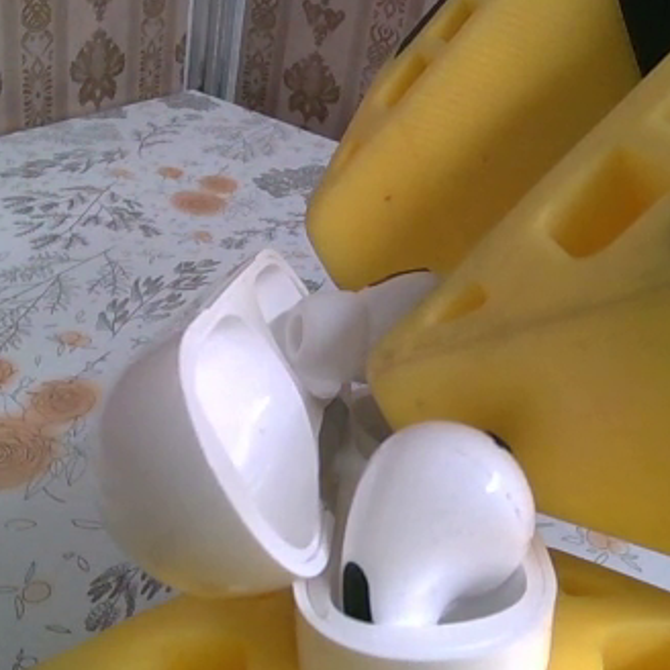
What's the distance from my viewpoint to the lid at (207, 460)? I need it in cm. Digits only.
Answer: 6.6
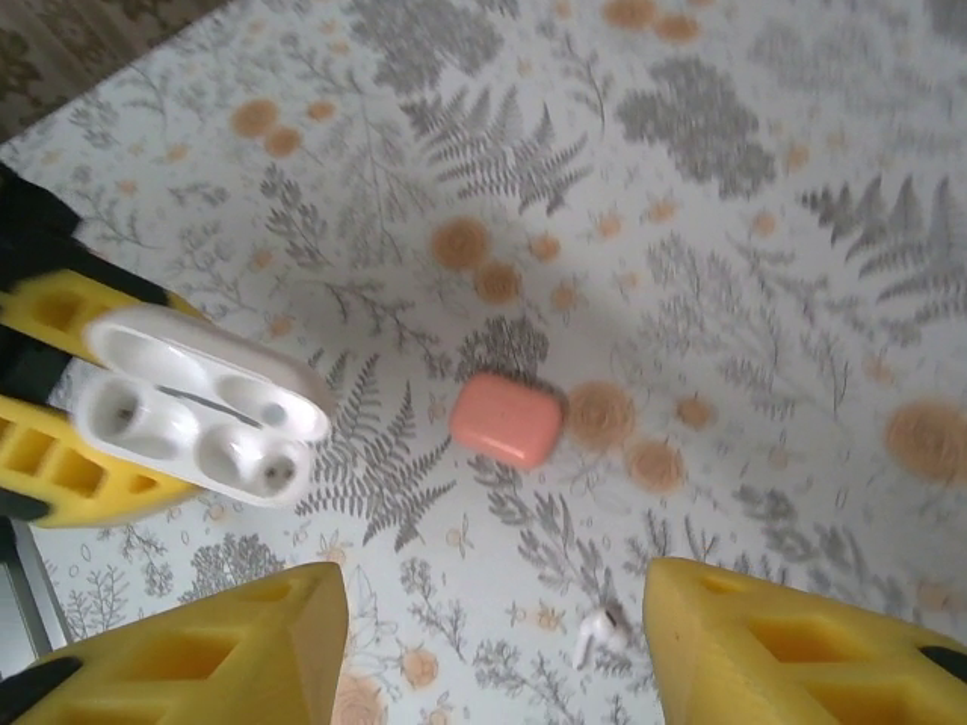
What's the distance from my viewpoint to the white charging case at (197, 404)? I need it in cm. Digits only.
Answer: 14.9
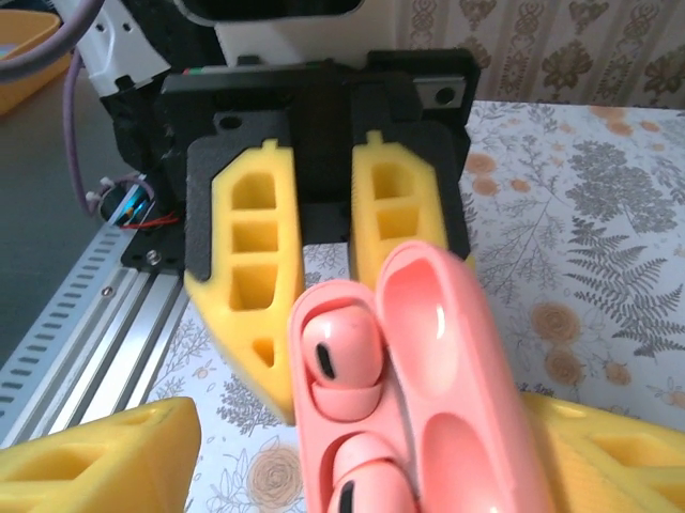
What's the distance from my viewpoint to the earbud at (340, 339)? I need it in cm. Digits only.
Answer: 7.4
